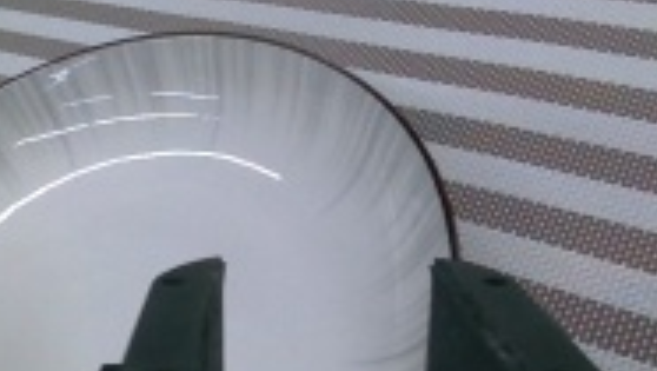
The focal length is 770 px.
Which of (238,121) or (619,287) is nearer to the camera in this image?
(619,287)

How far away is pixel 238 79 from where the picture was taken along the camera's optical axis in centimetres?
21.9

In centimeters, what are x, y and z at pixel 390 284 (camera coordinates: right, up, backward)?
(1.4, -2.3, -17.5)

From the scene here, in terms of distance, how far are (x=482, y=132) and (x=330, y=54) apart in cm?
6.1

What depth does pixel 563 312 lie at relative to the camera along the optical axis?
0.180 m

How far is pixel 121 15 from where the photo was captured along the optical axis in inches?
11.71

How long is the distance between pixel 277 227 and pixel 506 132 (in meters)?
0.069

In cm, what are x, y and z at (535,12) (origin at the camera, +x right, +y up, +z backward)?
(6.2, 5.2, -24.7)

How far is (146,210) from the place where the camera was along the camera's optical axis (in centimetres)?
21.8

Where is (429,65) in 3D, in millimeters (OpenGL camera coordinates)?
(30, 36, -243)

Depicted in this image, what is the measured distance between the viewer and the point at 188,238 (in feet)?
0.686

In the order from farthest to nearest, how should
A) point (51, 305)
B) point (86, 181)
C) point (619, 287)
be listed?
point (86, 181), point (51, 305), point (619, 287)

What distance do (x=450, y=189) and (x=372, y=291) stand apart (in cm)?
4.6

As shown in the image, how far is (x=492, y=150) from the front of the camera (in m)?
0.216

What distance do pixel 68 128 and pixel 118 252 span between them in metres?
0.047

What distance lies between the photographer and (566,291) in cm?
18.4

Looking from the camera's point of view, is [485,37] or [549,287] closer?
[549,287]

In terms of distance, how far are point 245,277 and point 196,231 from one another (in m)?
0.023

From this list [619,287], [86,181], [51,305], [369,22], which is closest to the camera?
[619,287]

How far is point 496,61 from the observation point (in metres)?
0.237

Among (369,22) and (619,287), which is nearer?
(619,287)

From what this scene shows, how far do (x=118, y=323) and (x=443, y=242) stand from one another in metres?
0.090

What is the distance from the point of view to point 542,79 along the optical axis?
0.751ft
